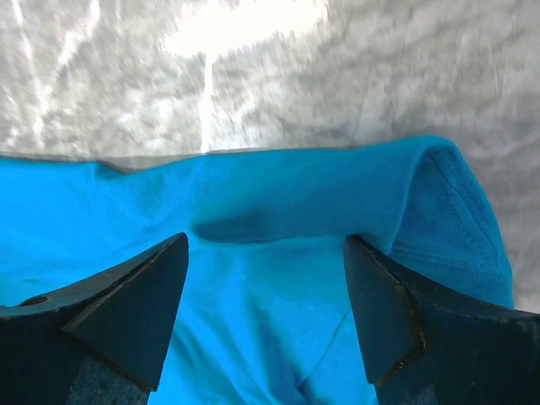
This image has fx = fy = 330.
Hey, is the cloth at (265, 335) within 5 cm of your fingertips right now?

No

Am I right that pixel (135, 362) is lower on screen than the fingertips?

Yes

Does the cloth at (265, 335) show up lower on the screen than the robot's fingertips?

Yes

